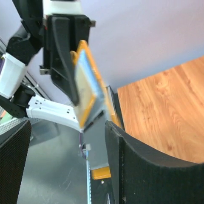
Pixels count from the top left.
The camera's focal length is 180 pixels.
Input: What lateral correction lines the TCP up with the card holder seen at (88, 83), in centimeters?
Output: 2.1 to the right
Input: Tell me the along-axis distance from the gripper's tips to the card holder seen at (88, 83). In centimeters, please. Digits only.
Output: 7.2
